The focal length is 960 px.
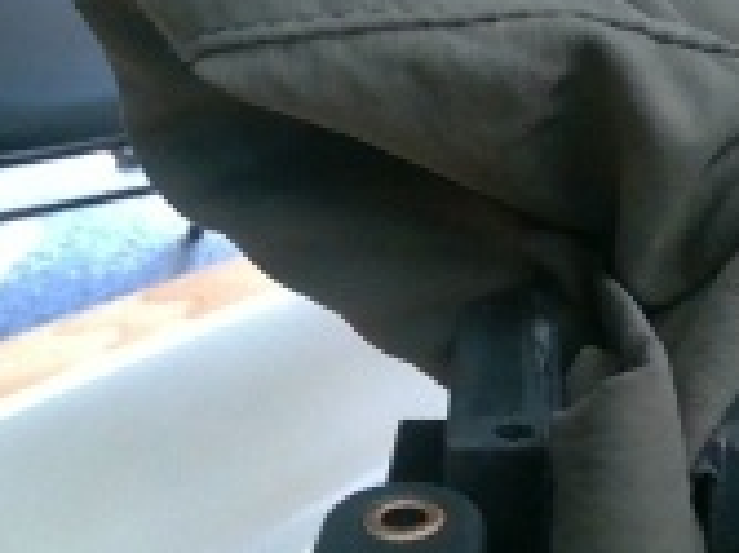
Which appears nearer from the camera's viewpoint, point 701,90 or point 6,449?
point 701,90

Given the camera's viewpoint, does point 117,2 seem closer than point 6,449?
Yes

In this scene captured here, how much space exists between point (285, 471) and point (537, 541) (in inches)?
10.61

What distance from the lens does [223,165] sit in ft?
0.360

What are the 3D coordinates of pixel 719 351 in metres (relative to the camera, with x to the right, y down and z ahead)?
(0.032, 0.007, 0.083)

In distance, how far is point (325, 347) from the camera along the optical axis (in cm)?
32.5

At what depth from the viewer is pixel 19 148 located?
0.907 meters

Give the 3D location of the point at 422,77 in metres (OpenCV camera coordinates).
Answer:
(0.005, -0.019, 0.092)

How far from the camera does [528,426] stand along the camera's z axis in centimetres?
7.9

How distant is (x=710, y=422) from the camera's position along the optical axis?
0.262ft

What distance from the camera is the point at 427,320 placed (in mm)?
109

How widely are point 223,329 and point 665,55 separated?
0.716 ft

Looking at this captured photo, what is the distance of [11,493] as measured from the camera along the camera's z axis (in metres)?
0.266

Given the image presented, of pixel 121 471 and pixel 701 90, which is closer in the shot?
pixel 701 90

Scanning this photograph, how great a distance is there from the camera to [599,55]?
3.56 inches

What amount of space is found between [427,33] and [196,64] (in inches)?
0.86

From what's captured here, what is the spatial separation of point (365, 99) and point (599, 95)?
0.88 inches

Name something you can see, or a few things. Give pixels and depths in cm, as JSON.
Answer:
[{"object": "white tray", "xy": [117, 493], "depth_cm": 29.3}, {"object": "cloth", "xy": [630, 475], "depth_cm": 7.2}]
